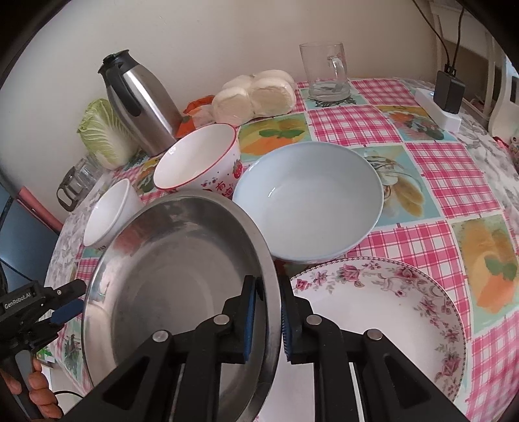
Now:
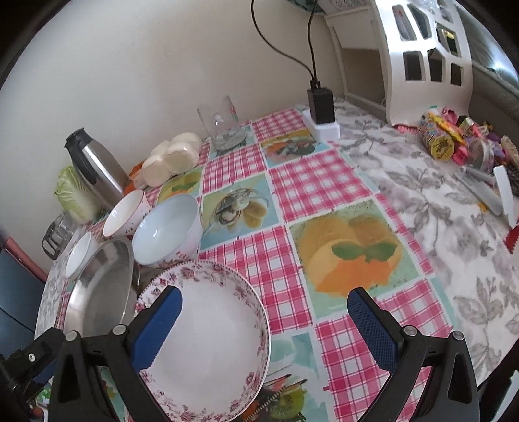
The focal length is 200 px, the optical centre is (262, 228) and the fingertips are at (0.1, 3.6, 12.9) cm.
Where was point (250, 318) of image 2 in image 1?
[432, 340]
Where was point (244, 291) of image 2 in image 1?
[435, 307]
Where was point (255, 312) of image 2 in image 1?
[444, 333]
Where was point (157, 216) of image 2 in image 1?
[273, 166]
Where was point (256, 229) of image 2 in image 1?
[419, 218]
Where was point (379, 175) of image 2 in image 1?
[501, 190]
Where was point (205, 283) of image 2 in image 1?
[373, 290]
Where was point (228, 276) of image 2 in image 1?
[418, 285]
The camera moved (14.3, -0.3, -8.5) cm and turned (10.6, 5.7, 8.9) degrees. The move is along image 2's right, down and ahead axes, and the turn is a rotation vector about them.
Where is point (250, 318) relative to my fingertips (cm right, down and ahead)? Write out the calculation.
Match in image 1: (432, 340)
Lens distortion: too large to triangulate
Depth ≈ 17.3 cm
Right of the camera ≈ -1.2 cm
Down from the camera ≈ 8.3 cm
From the fingertips = (right, down, depth) − fingertips = (-1.2, 8.3, 17.3) − (0.1, 3.6, 12.9) = (-1.3, 4.7, 4.4) cm
Is that point where the fingertips would close? no
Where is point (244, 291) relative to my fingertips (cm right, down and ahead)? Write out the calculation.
Match in image 1: (435, 307)
Lens distortion: too large to triangulate
Depth ≈ 18.2 cm
Right of the camera ≈ -1.7 cm
Down from the camera ≈ 6.0 cm
From the fingertips = (right, down, depth) − fingertips = (-1.7, 6.0, 18.2) − (0.1, 3.6, 12.9) = (-1.8, 2.4, 5.3) cm
Is that point where the fingertips would close? no
